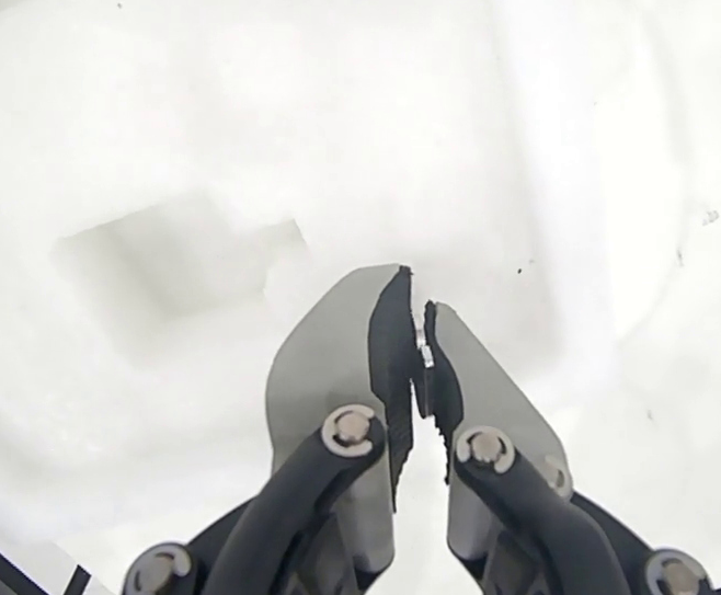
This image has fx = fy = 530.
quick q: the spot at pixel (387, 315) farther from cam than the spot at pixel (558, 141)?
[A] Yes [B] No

B

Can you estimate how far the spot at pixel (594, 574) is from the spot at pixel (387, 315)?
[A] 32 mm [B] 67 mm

B

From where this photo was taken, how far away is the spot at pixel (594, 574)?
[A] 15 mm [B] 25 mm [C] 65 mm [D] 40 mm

C

